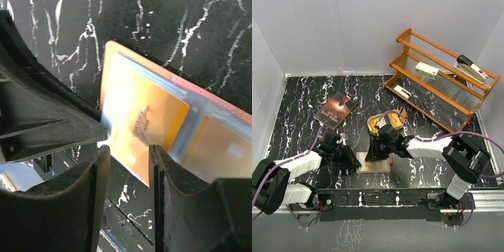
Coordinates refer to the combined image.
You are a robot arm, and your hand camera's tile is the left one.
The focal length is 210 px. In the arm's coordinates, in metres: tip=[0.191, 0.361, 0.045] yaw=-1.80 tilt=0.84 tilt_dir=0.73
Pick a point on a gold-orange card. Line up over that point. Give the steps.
Gold-orange card: at (140, 123)
Going straight down, the gripper lands at: (145, 139)
Offset right in the image ≈ -0.005 m
Offset up in the image ≈ 0.011 m
Image right, in the arm's axes = (cos(yaw), sin(yaw)) = (cos(-1.80), sin(-1.80)) = (-0.227, -0.974)
Image up, in the arm's axes = (-sin(yaw), cos(yaw)) = (0.974, -0.227)
Move = offset right × image right + offset up × image up = -0.005 × (-0.227, -0.974) + 0.011 × (0.974, -0.227) = (0.012, 0.002) m
New position = tip + move = (0.191, 0.361) + (0.012, 0.002) = (0.203, 0.363) m
Length of the move = √(0.012² + 0.002²) = 0.012 m
Lined up before the move (within 0.02 m)? 0.012 < 0.02, so yes
